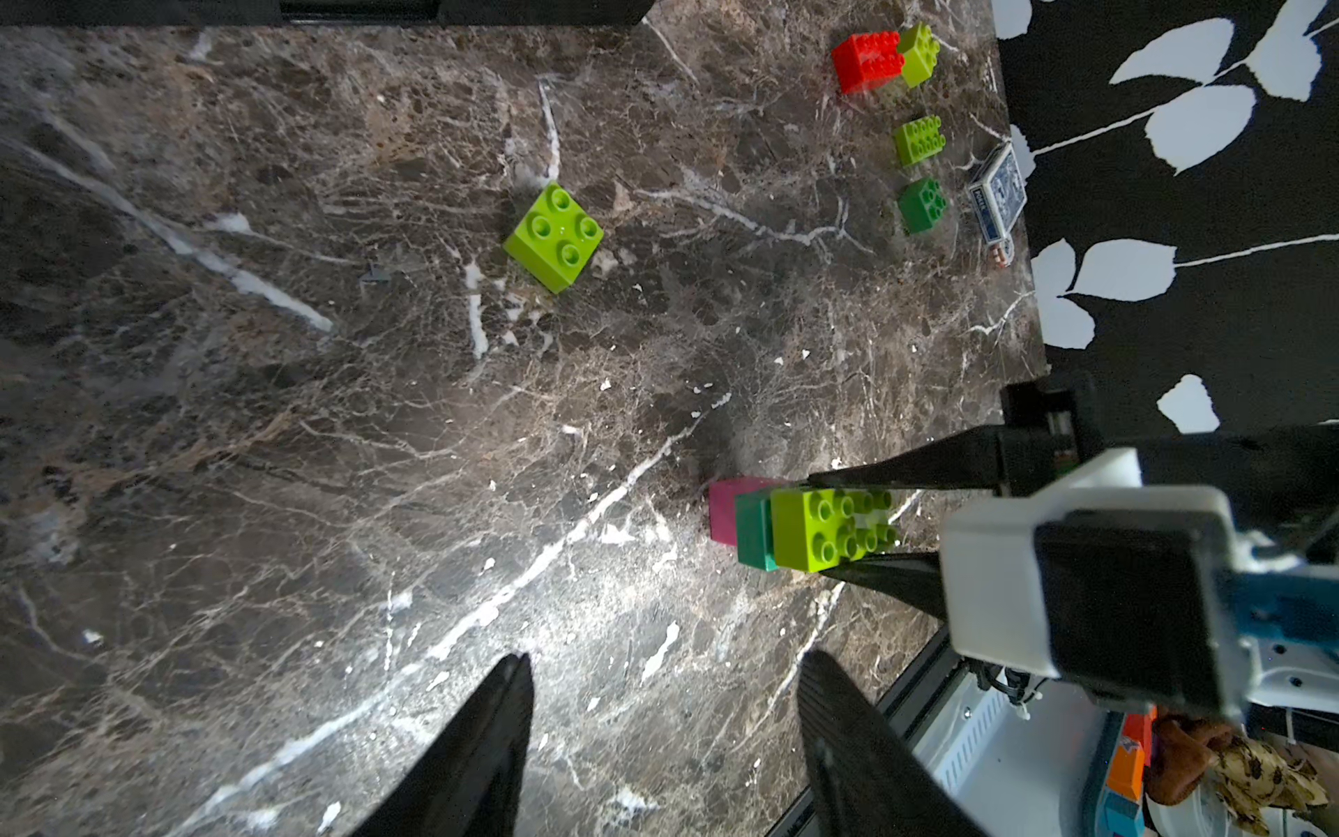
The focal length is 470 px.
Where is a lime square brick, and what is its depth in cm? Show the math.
Position in the image: (555, 239)
Endpoints: (529, 271), (581, 209)
Size in the image = √((581 − 529)² + (271 − 209)²) = 81 px
Physical size ≈ 3.5 cm
Distance from the camera = focal length × physical size / size in the image = 470 × 3.5 / 81 = 20.3 cm
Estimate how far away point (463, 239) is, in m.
0.203
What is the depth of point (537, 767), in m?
0.209
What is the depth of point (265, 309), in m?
0.164
